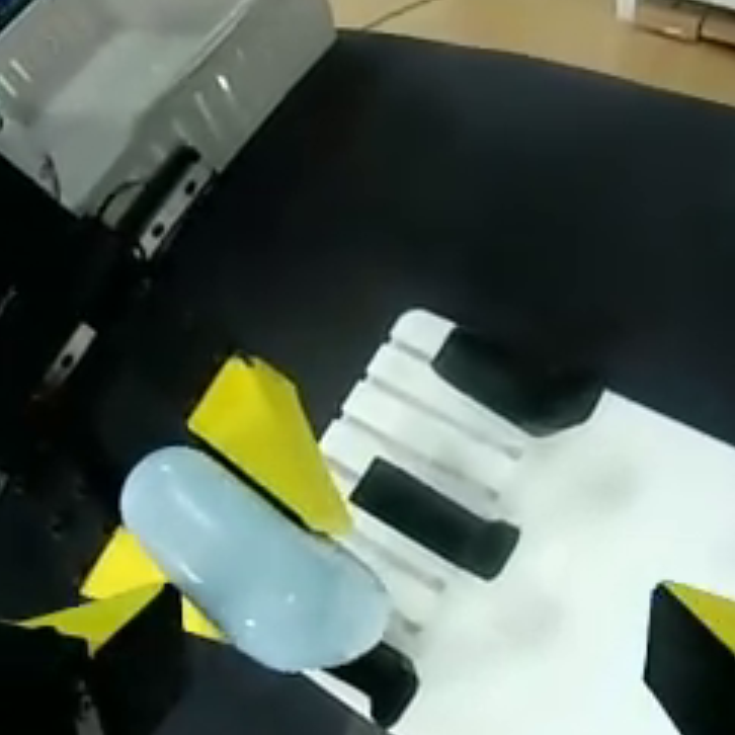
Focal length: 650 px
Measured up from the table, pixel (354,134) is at 0.0 cm.
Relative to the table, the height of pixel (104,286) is 13.1 cm.
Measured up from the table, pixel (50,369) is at 12.9 cm.
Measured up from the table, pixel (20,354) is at 13.5 cm.
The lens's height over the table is 24.6 cm.
